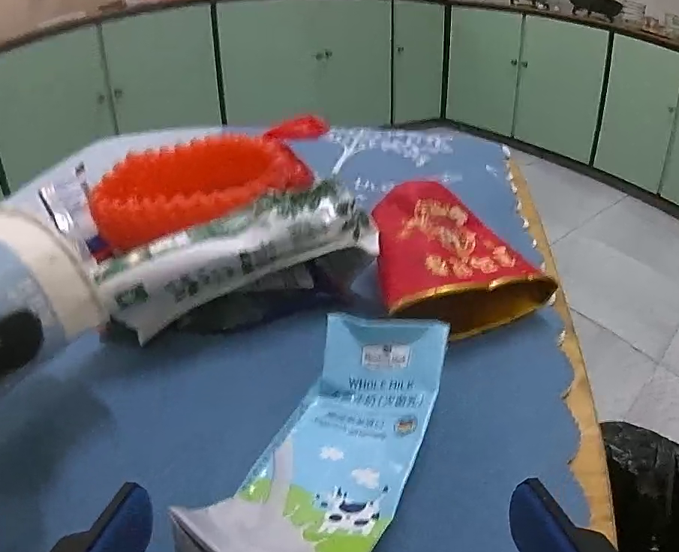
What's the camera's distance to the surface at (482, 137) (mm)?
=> 2446 mm
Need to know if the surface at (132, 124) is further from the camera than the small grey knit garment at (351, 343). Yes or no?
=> This photo doesn't show any small grey knit garment.
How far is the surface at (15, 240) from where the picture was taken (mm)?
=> 135 mm
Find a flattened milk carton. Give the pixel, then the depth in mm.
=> (331, 466), 138 mm
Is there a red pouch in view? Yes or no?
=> yes
